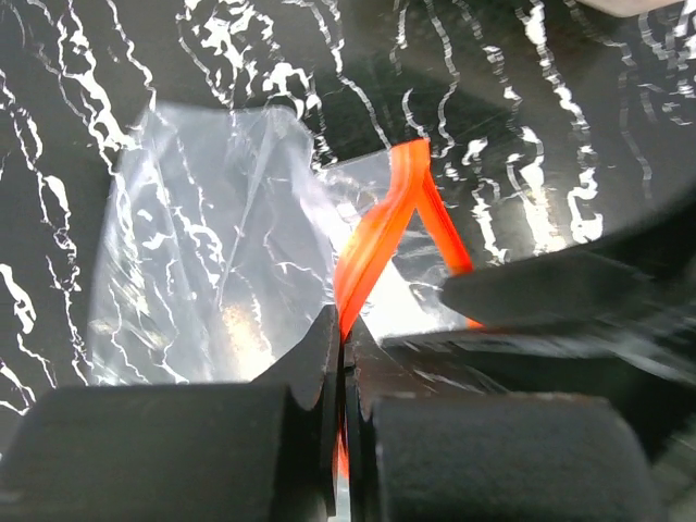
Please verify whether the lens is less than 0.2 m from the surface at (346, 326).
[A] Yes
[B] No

A

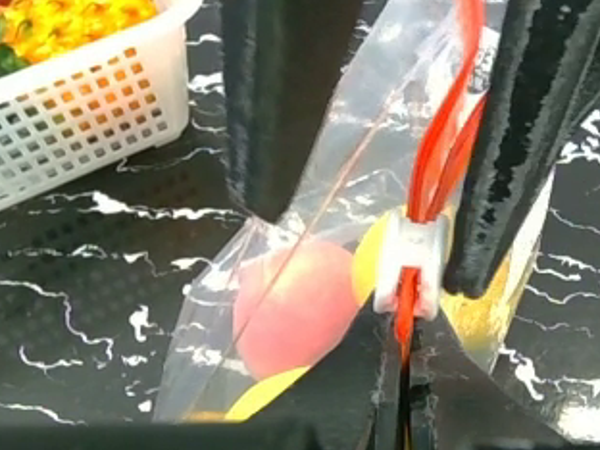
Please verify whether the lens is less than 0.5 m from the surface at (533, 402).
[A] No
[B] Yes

B

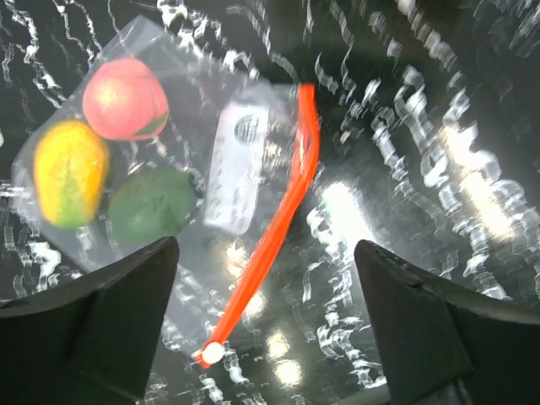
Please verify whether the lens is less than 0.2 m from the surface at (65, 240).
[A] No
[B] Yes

A

